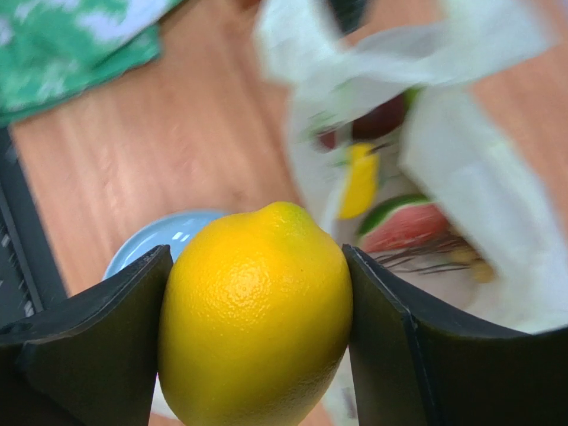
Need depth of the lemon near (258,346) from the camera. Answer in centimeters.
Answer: ~9.3 cm
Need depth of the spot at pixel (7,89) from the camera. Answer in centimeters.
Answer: ~36.7 cm
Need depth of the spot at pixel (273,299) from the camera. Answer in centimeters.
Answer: ~9.7 cm
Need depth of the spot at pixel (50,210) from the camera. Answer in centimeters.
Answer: ~38.4 cm
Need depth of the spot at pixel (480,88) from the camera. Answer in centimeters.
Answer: ~49.8 cm
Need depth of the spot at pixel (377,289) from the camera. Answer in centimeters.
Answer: ~10.0 cm
